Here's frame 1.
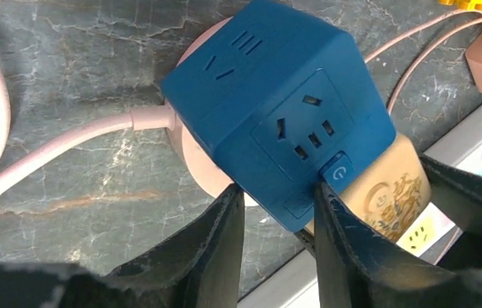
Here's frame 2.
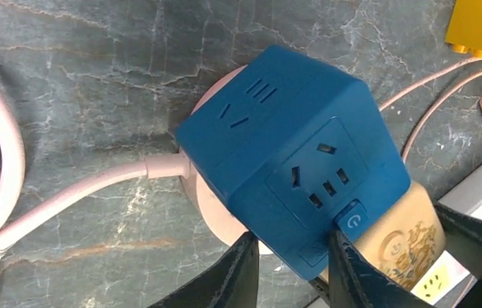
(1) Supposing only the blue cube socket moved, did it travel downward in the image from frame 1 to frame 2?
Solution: Yes
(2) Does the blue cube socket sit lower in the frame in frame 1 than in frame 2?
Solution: No
